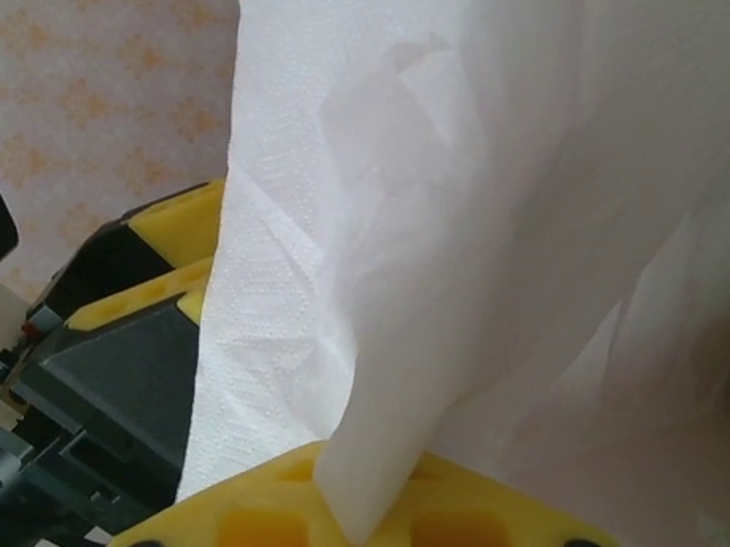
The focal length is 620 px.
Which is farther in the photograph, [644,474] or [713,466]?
[713,466]

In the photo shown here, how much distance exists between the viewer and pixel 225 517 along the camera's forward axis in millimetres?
71

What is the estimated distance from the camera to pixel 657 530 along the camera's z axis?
0.252 m

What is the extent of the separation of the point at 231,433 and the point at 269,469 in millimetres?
52

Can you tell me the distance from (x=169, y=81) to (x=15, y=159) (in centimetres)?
20.1

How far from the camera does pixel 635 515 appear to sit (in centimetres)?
25.4

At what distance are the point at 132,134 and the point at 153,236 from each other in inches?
20.69

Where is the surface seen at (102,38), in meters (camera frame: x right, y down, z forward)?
(-0.306, -0.273, 0.703)

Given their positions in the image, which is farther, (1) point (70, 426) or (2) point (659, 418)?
(2) point (659, 418)

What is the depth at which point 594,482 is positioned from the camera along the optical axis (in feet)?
0.865

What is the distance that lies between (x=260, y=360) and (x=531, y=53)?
0.254ft

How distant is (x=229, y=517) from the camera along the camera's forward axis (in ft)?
0.233

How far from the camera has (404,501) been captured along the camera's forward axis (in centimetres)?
7.3

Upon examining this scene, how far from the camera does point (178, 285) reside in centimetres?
16.1

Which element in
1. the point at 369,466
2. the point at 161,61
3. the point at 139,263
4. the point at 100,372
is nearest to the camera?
the point at 369,466

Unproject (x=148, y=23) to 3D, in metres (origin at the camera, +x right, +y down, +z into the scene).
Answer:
(-0.264, -0.306, 0.737)

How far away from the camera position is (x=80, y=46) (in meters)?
0.689

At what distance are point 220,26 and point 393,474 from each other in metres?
0.816

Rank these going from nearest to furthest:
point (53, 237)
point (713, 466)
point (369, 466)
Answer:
point (369, 466) → point (713, 466) → point (53, 237)

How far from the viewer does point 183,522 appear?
0.226 ft

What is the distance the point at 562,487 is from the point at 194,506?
0.217 metres

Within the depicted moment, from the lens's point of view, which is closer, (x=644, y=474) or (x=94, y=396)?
(x=94, y=396)

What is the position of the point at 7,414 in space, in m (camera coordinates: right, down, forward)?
(-0.098, 0.038, 0.170)
